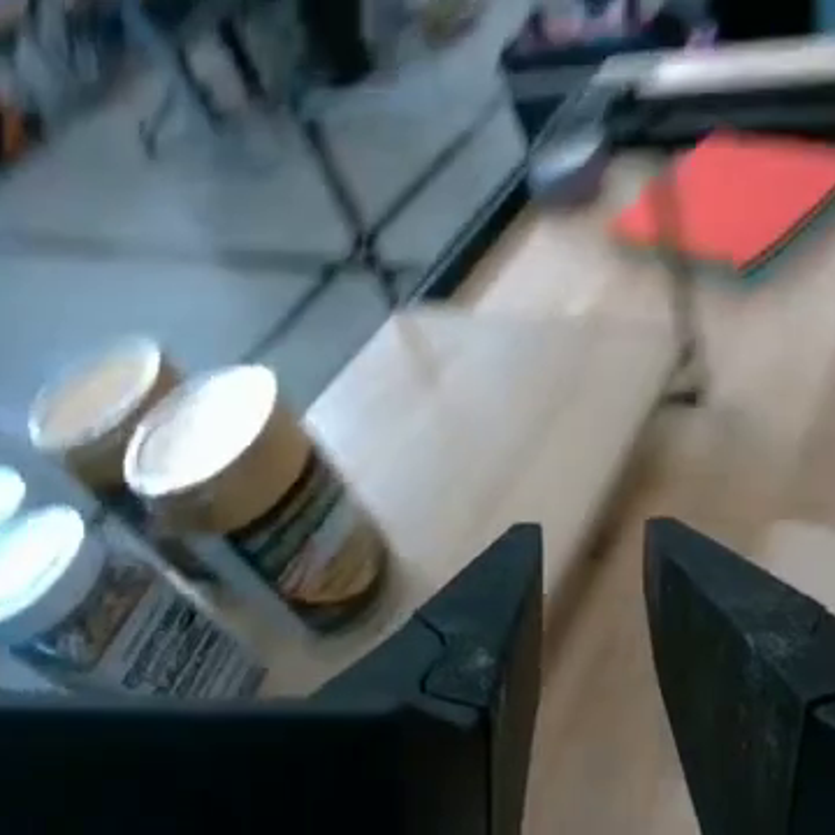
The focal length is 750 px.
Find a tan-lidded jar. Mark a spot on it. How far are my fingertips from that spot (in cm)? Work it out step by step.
Where the fingertips would meet: pixel (585, 555), depth ≈ 11.0 cm
Tan-lidded jar: pixel (228, 472), depth ≈ 23.8 cm
Ahead = object depth - fingertip depth = 23.8 - 11.0 = 12.8 cm
Right of the fingertips ≈ -10.1 cm
Down from the fingertips ≈ -0.4 cm
Total distance = √(ahead² + right² + down²) = √(12.8² + (-10.1)² + (-0.4)²) = 16.3 cm
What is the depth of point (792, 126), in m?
0.56
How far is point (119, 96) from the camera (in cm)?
494.8
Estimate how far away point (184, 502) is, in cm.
23.8
